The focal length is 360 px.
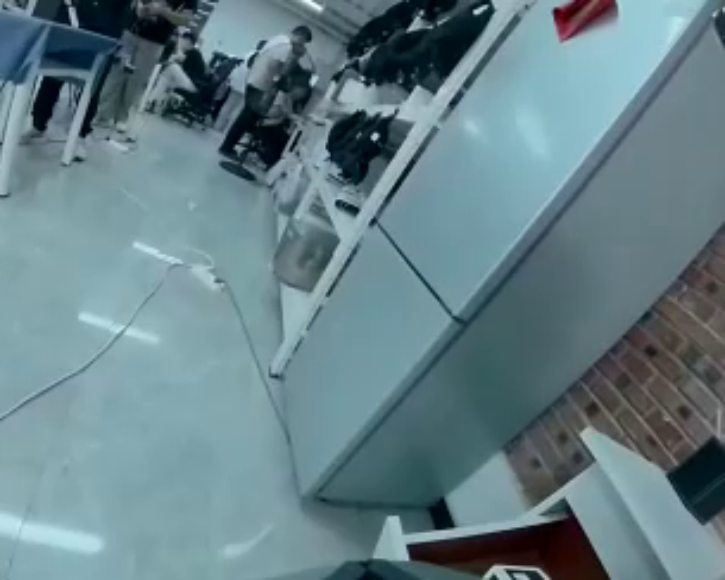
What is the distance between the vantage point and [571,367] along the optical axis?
0.871 metres

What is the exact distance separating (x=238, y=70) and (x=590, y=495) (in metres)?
5.800

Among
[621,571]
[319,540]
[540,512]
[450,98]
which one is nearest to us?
[621,571]

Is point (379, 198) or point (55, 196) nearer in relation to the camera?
point (379, 198)

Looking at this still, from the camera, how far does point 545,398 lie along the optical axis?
92.1 cm

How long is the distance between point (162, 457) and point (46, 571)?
0.394 meters

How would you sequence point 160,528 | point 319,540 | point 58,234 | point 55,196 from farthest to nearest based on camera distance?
point 55,196
point 58,234
point 319,540
point 160,528

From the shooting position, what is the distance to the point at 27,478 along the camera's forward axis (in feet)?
1.729

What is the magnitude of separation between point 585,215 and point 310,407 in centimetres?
84.8

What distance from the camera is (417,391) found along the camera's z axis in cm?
75.3

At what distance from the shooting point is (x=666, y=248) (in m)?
0.726

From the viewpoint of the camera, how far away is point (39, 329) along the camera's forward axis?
0.872 m

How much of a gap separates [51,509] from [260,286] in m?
1.426

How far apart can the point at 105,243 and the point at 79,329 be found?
0.611 meters

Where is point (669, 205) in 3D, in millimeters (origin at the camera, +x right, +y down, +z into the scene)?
(651, -218, 661)

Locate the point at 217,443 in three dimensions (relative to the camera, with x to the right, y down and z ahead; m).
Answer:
(-0.419, 0.422, 0.911)

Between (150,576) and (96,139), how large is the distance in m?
3.141

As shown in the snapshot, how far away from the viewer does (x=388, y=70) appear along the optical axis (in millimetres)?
1531

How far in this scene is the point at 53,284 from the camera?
105.7cm

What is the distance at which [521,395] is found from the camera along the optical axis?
0.877 metres

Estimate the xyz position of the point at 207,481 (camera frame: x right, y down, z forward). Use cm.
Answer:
(-40.6, 47.7, 78.8)

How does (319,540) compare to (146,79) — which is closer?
(319,540)

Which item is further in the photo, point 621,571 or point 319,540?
point 319,540
